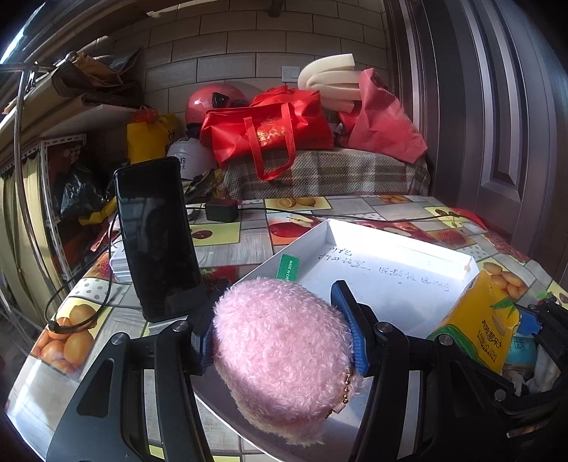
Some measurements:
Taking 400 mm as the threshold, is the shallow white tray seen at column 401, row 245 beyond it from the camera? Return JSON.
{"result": false}

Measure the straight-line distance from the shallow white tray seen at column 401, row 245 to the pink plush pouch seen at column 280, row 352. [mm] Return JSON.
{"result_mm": 282}

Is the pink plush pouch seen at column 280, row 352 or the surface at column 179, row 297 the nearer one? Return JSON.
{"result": "pink plush pouch seen at column 280, row 352"}

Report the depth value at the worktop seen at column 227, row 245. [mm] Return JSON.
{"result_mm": 353}

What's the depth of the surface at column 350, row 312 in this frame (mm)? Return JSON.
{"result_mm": 86}

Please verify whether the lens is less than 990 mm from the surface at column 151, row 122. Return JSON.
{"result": true}

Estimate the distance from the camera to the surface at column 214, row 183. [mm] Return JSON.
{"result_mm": 714}

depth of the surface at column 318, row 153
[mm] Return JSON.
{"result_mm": 645}

